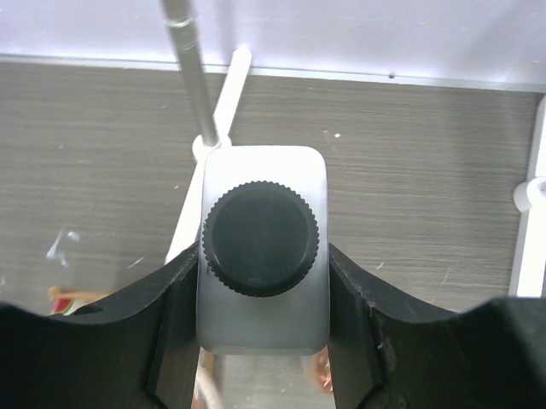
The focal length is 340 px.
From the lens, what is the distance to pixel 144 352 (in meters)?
0.08

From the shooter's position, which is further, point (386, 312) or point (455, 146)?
point (455, 146)

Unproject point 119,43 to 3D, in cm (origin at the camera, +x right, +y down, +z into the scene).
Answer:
(-24.6, -27.3, 55.1)

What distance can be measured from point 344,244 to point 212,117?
0.823 feet

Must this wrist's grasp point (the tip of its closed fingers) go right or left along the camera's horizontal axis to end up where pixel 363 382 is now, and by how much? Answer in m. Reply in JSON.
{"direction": "right", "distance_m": 0.025}

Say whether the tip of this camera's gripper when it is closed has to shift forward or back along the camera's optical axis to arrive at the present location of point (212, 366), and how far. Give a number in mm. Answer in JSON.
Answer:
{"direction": "forward", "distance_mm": 272}

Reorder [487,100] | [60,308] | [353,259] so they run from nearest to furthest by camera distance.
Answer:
[60,308] < [353,259] < [487,100]

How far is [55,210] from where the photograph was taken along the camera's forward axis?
49.5 centimetres

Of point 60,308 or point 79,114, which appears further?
point 79,114

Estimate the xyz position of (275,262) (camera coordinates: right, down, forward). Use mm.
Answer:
(2, 17, 103)

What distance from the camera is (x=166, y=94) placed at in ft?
1.83

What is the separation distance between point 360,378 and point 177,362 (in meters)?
0.05

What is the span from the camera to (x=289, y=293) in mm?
121

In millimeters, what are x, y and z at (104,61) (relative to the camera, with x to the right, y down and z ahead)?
(-286, -256, 579)

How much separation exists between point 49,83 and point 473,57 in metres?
0.70

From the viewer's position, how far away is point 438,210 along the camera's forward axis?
1.618ft

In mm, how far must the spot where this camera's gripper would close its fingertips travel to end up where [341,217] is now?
358

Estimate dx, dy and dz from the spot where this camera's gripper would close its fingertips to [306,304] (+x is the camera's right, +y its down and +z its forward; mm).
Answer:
(16, 17, -29)

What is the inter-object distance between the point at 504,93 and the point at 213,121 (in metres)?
0.49

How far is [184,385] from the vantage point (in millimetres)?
110

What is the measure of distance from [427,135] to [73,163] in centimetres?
56.0

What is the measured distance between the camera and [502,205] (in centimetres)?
49.5

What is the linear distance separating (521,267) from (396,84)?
1.105 ft

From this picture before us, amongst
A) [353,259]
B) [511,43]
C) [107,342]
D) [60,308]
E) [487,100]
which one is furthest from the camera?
[487,100]

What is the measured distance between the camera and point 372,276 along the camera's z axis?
99 millimetres

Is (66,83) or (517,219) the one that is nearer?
(517,219)

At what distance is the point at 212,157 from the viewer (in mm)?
131
